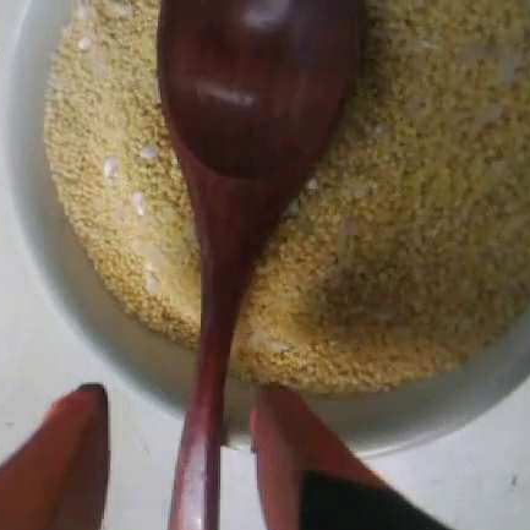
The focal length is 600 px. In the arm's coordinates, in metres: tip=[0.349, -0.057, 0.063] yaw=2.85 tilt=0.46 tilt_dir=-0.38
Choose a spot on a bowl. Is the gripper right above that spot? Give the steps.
Bowl: pixel (403, 416)
Going straight down, the gripper lands at: (211, 399)
Error right in the picture ≈ 0.037 m
Error up in the picture ≈ 0.001 m
Picture right, in the arm's axes = (cos(yaw), sin(yaw)) = (cos(2.85), sin(2.85)) = (-0.958, 0.287)
Picture up, in the arm's axes = (-sin(yaw), cos(yaw)) = (-0.287, -0.958)
Move = error right · picture right + error up · picture up = 0.037 · (-0.958, 0.287) + 0.001 · (-0.287, -0.958) = (-0.036, 0.010) m
New position = tip + move = (0.349, -0.057) + (-0.036, 0.010) = (0.313, -0.047) m
Distance to move = √((-0.036)² + 0.010²) = 0.037 m
Lined up (within 0.02 m)? 0.037 ≥ 0.02, so no
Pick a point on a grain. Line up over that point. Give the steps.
Grain: pixel (416, 245)
Going straight down, the gripper lands at: (211, 399)
Error right in the picture ≈ 0.036 m
Error up in the picture ≈ 0.035 m
Picture right, in the arm's axes = (cos(yaw), sin(yaw)) = (cos(2.85), sin(2.85)) = (-0.958, 0.287)
Picture up, in the arm's axes = (-sin(yaw), cos(yaw)) = (-0.287, -0.958)
Move = error right · picture right + error up · picture up = 0.036 · (-0.958, 0.287) + 0.035 · (-0.287, -0.958) = (-0.045, -0.023) m
New position = tip + move = (0.349, -0.057) + (-0.045, -0.023) = (0.304, -0.080) m
Distance to move = √((-0.045)² + (-0.023)²) = 0.051 m
Lined up already (within 0.02 m)? 0.051 ≥ 0.02, so no
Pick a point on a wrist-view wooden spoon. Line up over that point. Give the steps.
Wrist-view wooden spoon: pixel (256, 74)
Going straight down, the gripper lands at: (211, 399)
Error right in the picture ≈ 0.005 m
Error up in the picture ≈ 0.066 m
Picture right, in the arm's axes = (cos(yaw), sin(yaw)) = (cos(2.85), sin(2.85)) = (-0.958, 0.287)
Picture up, in the arm's axes = (-sin(yaw), cos(yaw)) = (-0.287, -0.958)
Move = error right · picture right + error up · picture up = 0.005 · (-0.958, 0.287) + 0.066 · (-0.287, -0.958) = (-0.024, -0.062) m
New position = tip + move = (0.349, -0.057) + (-0.024, -0.062) = (0.325, -0.119) m
Distance to move = √((-0.024)² + (-0.062)²) = 0.066 m
Lined up already (within 0.02 m)? 0.066 ≥ 0.02, so no
